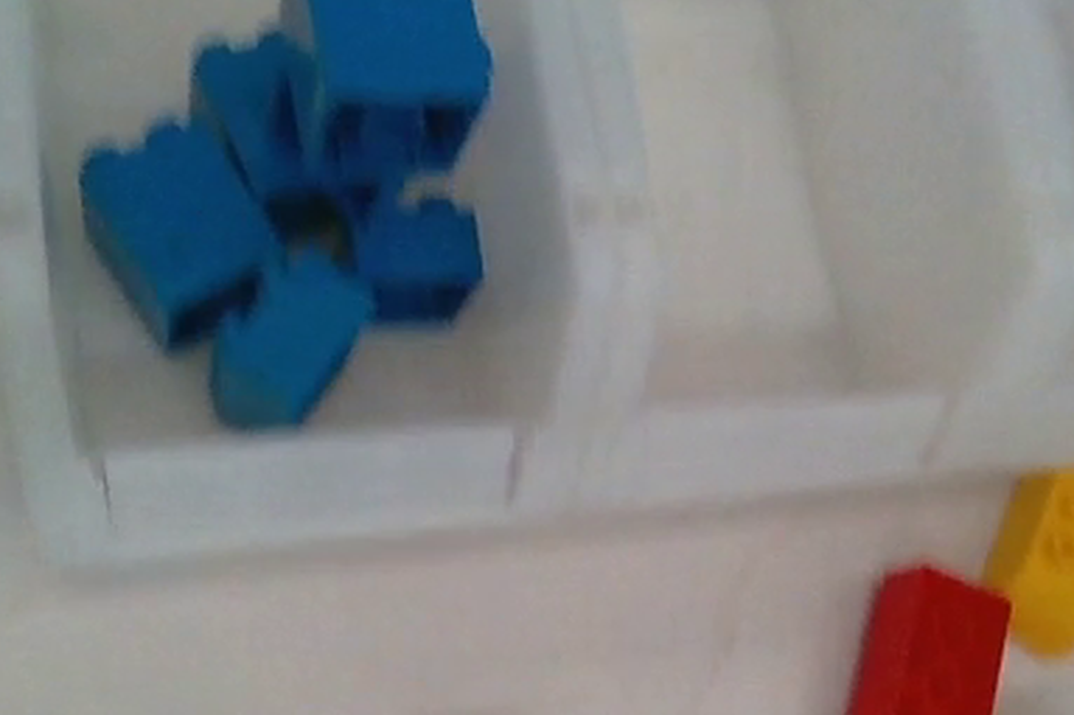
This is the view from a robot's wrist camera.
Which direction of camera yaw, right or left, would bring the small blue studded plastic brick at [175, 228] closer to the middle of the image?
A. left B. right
A. left
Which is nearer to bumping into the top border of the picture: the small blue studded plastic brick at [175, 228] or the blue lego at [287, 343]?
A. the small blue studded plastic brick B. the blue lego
A. the small blue studded plastic brick
